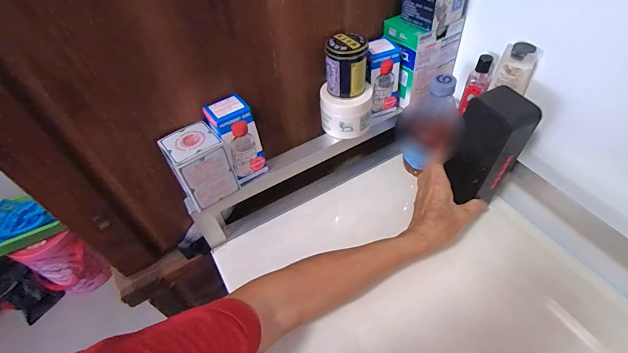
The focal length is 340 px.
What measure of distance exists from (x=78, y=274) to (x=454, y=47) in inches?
61.76

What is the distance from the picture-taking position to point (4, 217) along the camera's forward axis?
1236 mm

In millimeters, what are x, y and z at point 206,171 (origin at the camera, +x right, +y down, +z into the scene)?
(-118, -6, 371)

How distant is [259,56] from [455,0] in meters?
0.243

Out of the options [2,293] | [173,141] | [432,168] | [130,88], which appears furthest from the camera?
[2,293]

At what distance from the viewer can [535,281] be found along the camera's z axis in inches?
16.48

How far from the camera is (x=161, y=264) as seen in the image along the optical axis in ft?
1.694

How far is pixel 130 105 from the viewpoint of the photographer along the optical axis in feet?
1.153

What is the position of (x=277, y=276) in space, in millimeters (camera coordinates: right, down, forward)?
(-39, 105, 355)

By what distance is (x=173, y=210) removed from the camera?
474 millimetres

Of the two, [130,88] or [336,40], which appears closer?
[130,88]

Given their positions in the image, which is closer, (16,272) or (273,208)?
(273,208)

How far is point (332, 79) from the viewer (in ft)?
1.386

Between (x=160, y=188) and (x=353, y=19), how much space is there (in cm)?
32.6

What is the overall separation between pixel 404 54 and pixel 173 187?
35.0 cm

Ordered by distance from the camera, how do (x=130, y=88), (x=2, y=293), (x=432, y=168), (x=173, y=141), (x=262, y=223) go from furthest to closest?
1. (x=2, y=293)
2. (x=262, y=223)
3. (x=432, y=168)
4. (x=173, y=141)
5. (x=130, y=88)

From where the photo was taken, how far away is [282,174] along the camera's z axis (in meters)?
0.452

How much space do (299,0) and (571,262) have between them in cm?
47.6

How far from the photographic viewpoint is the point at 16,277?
1.354 meters

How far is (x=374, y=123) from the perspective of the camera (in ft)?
1.587

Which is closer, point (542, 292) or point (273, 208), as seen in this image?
point (542, 292)

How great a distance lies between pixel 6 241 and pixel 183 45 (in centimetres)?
132.4

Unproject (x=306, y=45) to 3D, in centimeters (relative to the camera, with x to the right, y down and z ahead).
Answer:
(-1.0, -16.2, 41.7)
